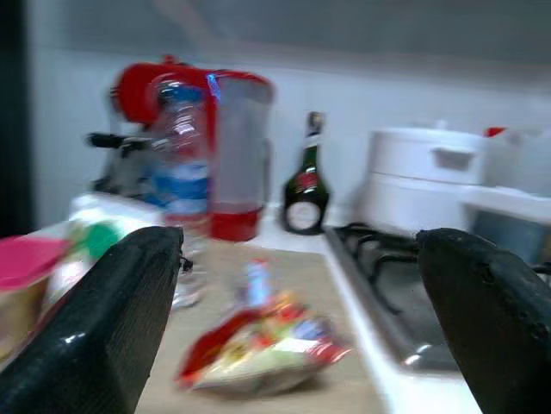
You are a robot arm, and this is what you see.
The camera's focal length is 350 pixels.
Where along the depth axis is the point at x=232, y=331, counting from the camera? around 21.6 cm
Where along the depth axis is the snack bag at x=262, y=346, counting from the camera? around 20.4 cm
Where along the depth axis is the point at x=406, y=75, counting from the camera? around 79.2 cm
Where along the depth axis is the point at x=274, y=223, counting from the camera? around 67.8 cm
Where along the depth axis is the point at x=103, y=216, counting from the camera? around 24.5 cm
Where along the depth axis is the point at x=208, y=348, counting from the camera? around 21.2 cm
